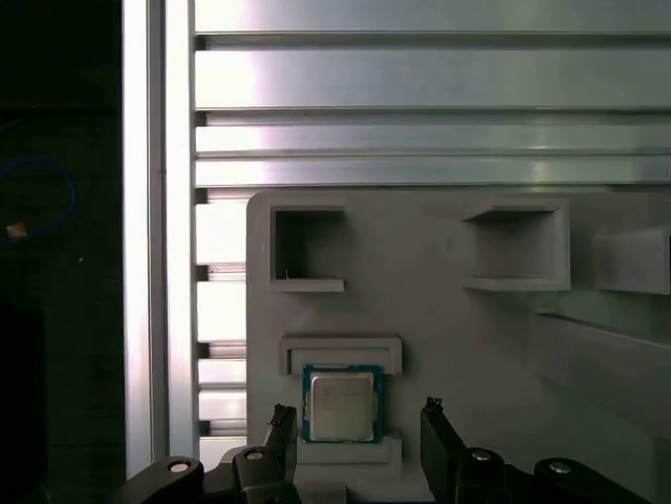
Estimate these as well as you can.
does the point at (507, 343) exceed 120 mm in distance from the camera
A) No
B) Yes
B)

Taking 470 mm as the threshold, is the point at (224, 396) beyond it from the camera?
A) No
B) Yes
A)

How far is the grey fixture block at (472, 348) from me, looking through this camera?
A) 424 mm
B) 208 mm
B)

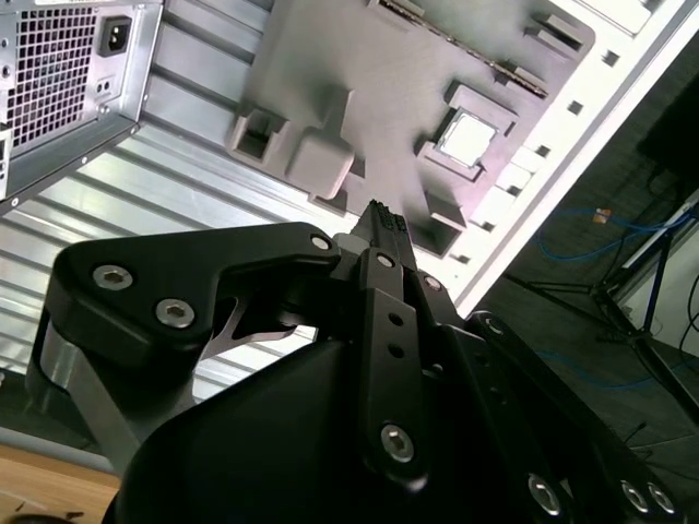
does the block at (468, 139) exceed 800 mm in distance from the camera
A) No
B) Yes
A)

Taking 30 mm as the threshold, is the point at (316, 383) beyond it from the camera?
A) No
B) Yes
B)

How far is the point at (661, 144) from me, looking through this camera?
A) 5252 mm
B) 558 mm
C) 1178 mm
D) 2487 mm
C)

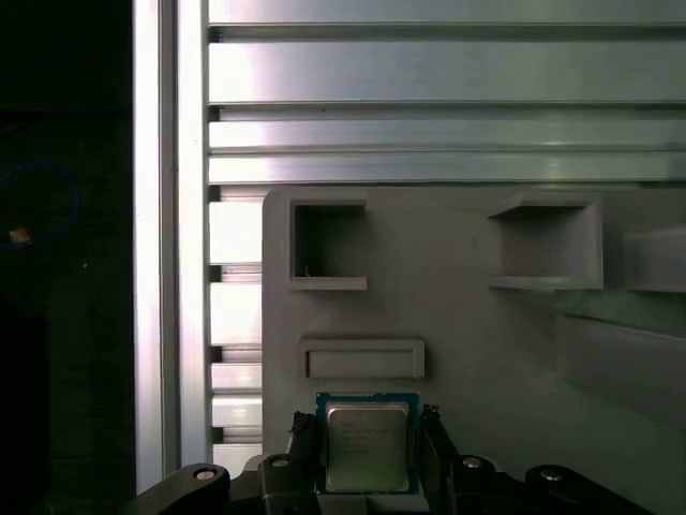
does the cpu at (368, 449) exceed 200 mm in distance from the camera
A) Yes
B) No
B)

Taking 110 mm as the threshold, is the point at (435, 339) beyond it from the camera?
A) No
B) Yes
B)

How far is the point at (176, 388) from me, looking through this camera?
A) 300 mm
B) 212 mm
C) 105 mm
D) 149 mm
B)

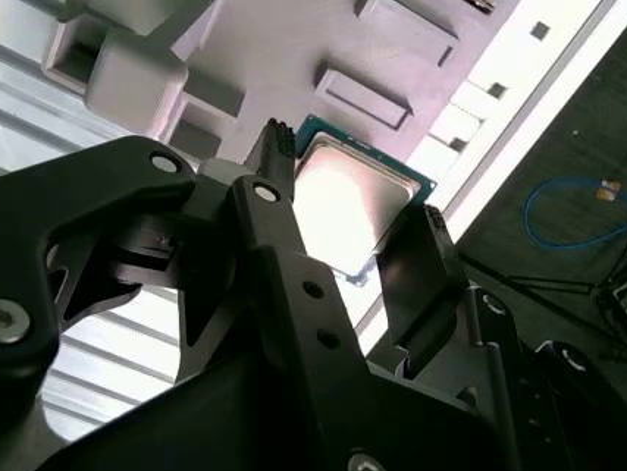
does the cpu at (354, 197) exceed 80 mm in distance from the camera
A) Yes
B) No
A)

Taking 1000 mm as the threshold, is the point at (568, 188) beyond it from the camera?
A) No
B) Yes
B)

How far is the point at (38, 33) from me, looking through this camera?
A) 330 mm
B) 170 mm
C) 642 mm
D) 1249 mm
A)

